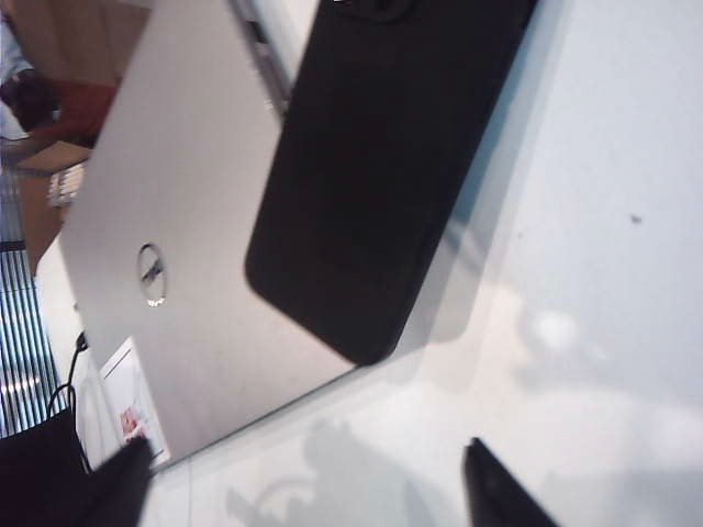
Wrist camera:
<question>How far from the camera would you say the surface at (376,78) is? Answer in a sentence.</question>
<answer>The surface at (376,78) has a depth from the camera of 7.0 in.</answer>
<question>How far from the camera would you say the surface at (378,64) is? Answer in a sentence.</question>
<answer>The surface at (378,64) has a depth from the camera of 7.0 in.</answer>
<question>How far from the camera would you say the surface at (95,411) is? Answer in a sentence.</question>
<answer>The surface at (95,411) has a depth from the camera of 19.9 in.</answer>
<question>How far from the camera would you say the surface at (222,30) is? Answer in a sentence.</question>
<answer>The surface at (222,30) has a depth from the camera of 9.3 in.</answer>
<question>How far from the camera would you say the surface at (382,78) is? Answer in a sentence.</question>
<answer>The surface at (382,78) has a depth from the camera of 7.0 in.</answer>
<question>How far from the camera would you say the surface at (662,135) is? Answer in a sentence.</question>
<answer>The surface at (662,135) has a depth from the camera of 5.3 in.</answer>
